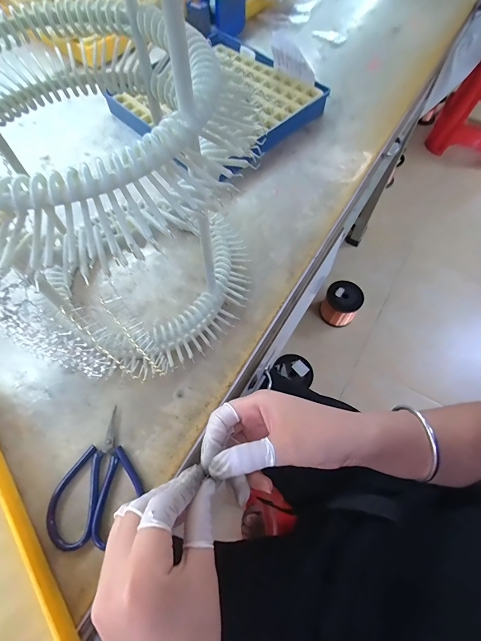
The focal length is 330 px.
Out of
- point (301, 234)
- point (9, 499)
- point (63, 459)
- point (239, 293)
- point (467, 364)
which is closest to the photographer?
point (9, 499)

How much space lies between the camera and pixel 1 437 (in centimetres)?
32.6

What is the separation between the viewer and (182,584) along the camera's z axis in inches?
7.11

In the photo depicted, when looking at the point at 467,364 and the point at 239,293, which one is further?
the point at 467,364

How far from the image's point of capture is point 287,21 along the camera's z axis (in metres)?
0.732

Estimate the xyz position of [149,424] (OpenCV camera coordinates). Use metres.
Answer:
(-0.091, 0.105, 0.331)

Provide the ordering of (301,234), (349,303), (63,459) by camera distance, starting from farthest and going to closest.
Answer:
(349,303)
(301,234)
(63,459)

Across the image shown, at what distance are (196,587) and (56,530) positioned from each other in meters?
0.169

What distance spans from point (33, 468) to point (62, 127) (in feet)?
1.782

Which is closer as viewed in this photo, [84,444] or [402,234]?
[84,444]

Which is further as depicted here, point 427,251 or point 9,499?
point 427,251

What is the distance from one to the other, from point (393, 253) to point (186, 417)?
1284 mm

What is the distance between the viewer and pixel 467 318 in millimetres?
1262

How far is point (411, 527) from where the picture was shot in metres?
0.319

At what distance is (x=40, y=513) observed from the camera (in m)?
0.293

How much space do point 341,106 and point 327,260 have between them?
29.4 cm

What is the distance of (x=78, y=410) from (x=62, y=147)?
44.8 cm

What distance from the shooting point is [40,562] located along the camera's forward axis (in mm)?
265

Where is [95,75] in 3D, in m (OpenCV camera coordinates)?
(-0.128, -0.217, 0.290)

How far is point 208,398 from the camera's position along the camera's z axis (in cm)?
34.3

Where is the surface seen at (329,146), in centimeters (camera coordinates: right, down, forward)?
(14.5, -28.2, 53.1)

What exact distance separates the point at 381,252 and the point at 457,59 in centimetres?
116.1

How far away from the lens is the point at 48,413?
336 mm
